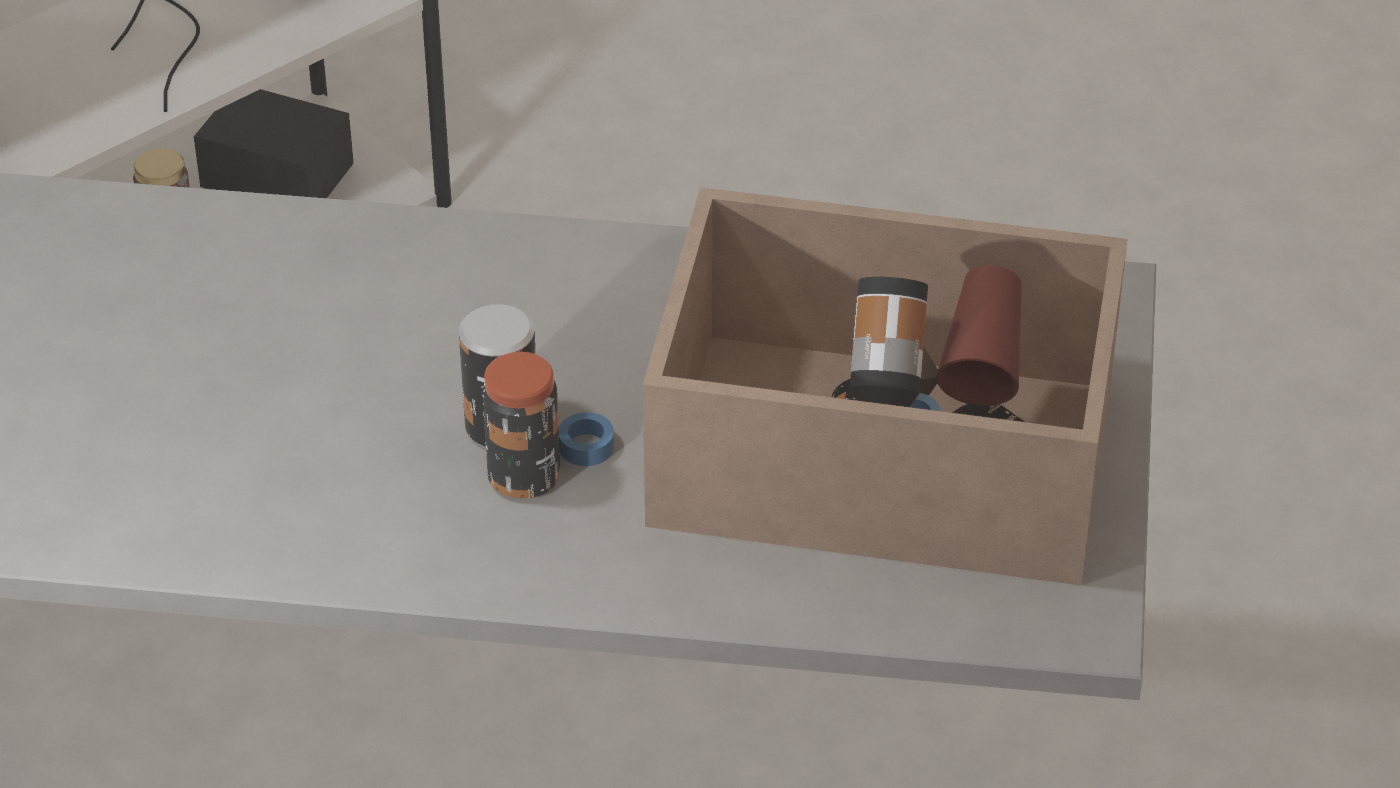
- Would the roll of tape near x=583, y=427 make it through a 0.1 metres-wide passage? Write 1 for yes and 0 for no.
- 1
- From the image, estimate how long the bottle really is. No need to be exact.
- approx. 0.1 metres
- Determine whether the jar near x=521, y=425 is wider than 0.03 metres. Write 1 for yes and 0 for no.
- 1
